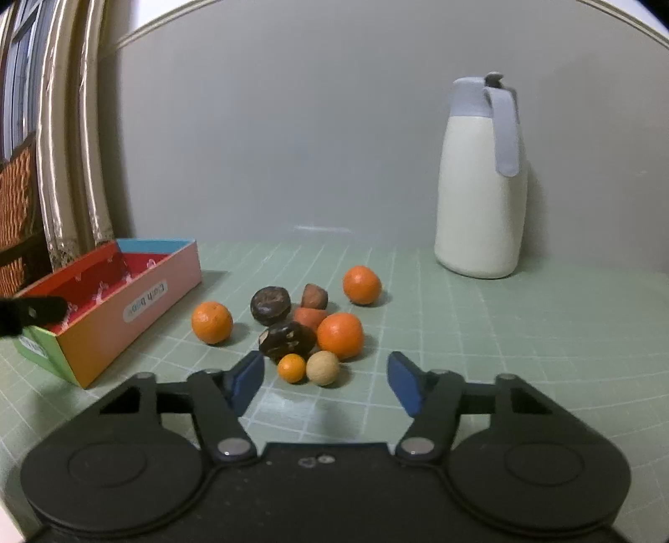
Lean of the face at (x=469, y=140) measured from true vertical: 7 degrees
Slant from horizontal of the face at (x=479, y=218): 89 degrees
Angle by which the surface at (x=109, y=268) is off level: 85 degrees
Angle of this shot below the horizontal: 23 degrees
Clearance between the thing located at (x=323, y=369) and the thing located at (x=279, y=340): 13 millimetres
